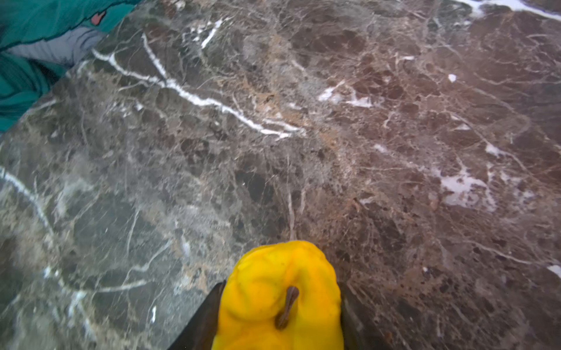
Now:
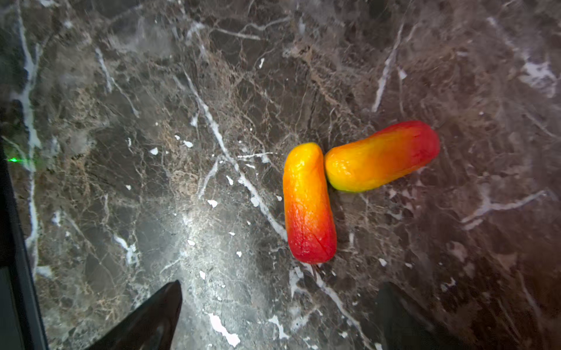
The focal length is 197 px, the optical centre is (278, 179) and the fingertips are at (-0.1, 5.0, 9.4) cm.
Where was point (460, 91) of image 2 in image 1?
[386, 250]
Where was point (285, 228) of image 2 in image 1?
out of view
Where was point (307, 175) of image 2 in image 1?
out of view
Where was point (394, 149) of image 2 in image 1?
out of view
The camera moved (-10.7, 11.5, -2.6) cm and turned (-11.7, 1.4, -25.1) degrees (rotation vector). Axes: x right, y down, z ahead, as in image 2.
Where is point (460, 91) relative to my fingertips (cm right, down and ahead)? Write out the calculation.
Match in image 1: (386, 250)
Lens distortion: small
Corrected for the turn = (386, 250) rotated by (11.7, -1.4, 25.1) degrees = (344, 242)
Disparity in y = 242 - 91 = 151 px
Pixels from centre = 242 - 179 = 63 px
Depth = (focal length * move down - pixels from centre * move ahead) / disparity = (197 * 11.5 - 63 * (-2.6)) / 151 = (2265.5 - (-163.8)) / 151 = 2429.3 / 151 = 16.1 cm
Right of the camera ≈ 14.9 cm
Down from the camera ≈ -6.7 cm
Offset = (right, down, depth) - fingertips = (14.9, -6.7, 16.1) - (-0.1, 5.0, 9.4) = (15.0, -11.7, 6.7) cm
Would closing now pinch that exact spot? no
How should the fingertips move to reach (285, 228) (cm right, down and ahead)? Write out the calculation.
Match in image 1: out of view, so can't triangulate
Depth ≈ 16.3 cm
Right of the camera ≈ 0.6 cm
Down from the camera ≈ 3.8 cm
Offset = (right, down, depth) - fingertips = (0.6, 3.8, 16.3) - (-0.1, 5.0, 9.4) = (0.7, -1.2, 6.9) cm
Would closing now pinch that exact spot? no
